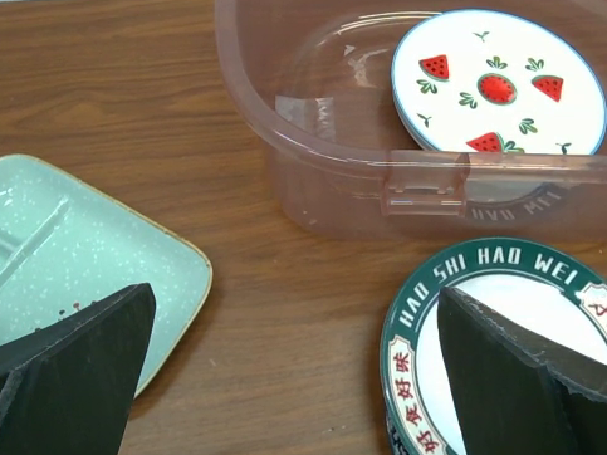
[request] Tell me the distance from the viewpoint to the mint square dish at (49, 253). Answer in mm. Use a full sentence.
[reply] The depth of the mint square dish at (49, 253) is 381 millimeters.
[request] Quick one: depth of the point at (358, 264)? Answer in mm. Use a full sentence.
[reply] The point at (358, 264) has a depth from the camera of 400 millimeters.
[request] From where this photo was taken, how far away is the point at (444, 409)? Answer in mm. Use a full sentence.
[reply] From the lens, the point at (444, 409) is about 334 millimeters away.
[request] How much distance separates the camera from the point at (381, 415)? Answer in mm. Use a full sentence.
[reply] From where the picture was taken, the point at (381, 415) is about 351 millimeters away.
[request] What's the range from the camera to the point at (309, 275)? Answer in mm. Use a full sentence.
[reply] The point at (309, 275) has a depth from the camera of 395 millimeters.
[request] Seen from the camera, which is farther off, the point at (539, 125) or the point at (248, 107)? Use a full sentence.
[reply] Checking the point at (539, 125) against the point at (248, 107), the farther from the camera turns out to be the point at (539, 125).
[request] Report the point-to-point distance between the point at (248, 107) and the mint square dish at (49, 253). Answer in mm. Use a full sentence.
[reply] The actual distance between the point at (248, 107) and the mint square dish at (49, 253) is close to 215 millimeters.
